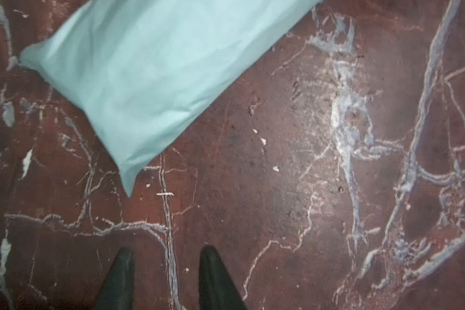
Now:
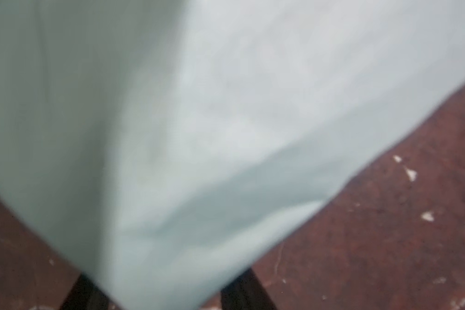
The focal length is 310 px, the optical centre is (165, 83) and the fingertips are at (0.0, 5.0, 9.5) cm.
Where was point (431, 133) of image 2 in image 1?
[270, 117]
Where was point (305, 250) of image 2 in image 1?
[209, 185]
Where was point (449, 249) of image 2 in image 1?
[291, 192]
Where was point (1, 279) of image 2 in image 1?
[34, 192]
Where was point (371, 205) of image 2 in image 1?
[245, 158]
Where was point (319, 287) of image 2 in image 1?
[219, 213]
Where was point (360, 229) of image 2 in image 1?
[240, 174]
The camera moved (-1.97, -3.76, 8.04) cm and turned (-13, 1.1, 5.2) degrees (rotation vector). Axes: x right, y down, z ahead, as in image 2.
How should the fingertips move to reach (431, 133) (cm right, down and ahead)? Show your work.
Match in image 1: (270, 117)
Lens distortion: small
With the camera's turn undone = (270, 117) rotated by (13, -1.1, -5.2) degrees = (263, 37)
Disparity in x = 263 − 431 = -168 px
Pixels from centre = 263 − 165 = 98 px
Depth = (focal length × move right − pixels from centre × move ahead) ÷ disparity = (310 × (-1.97) − 98 × 8.04) ÷ (-168) = (-610.7 − 787.92) ÷ (-168) = -1398.62 ÷ (-168) = 8.3 cm
Right of the camera = (x − centre x) × depth ÷ focal length = (431 − 165) × 8.3 ÷ 310 = 7.1 cm
Down from the camera = (y − centre y) × depth ÷ focal length = (133 − 83) × 8.3 ÷ 310 = 1.3 cm
From the fingertips = (right, down, depth) − fingertips = (7.1, 1.3, 8.3) − (0.0, 5.0, 9.5) = (7.1, -3.7, -1.2) cm
Between the fingers? no
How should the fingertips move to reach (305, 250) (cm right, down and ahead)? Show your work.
Match in image 1: (209, 185)
Lens distortion: small
With the camera's turn undone = (209, 185) rotated by (13, -1.1, -5.2) degrees = (207, 107)
Disparity in y = 107 − 250 = -143 px
Pixels from centre = 107 − 83 = 24 px
Depth = (focal length × move down − pixels from centre × move ahead) ÷ disparity = (310 × (-3.76) − 24 × 8.04) ÷ (-143) = (-1165.6 − 192.96) ÷ (-143) = -1358.56 ÷ (-143) = 9.5 cm
Right of the camera ≈ 4.3 cm
Down from the camera ≈ 4.8 cm
From the fingertips = (right, down, depth) − fingertips = (4.3, 4.8, 9.5) − (0.0, 5.0, 9.5) = (4.3, -0.2, 0.0) cm
Between the fingers? maybe
